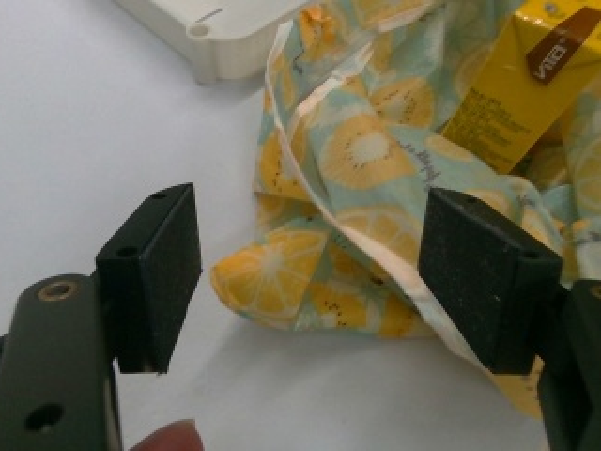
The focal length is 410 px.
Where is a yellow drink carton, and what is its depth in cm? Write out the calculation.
Pixel: (560, 40)
Edges: (503, 30), (574, 94)
Apparent span = sqrt((574 - 503)^2 + (94 - 30)^2) = 96 px
Actual span: about 3.9 cm
Distance = focal length * actual span / apparent span = 410 * 3.9 / 96 = 16.7 cm
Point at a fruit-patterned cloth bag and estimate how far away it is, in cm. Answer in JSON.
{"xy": [376, 61], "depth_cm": 24.0}
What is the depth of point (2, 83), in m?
0.273
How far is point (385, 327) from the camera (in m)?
0.184
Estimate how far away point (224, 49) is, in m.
0.256
